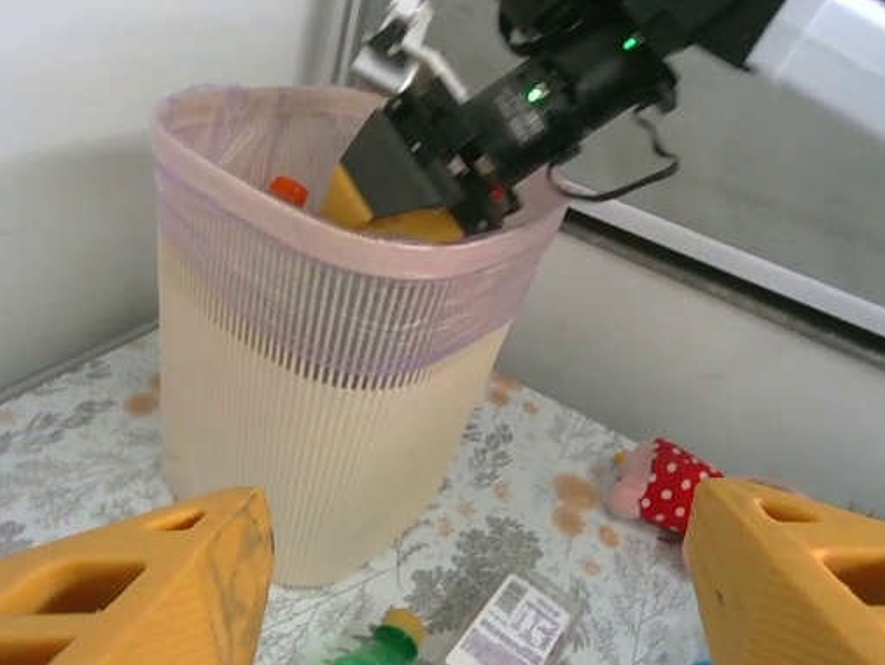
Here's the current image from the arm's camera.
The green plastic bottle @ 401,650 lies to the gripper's left.
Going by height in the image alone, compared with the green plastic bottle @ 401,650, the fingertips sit higher.
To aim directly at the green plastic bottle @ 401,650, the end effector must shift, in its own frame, down.
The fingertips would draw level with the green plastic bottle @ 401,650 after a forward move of 9 inches.
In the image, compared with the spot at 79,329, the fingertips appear lower.
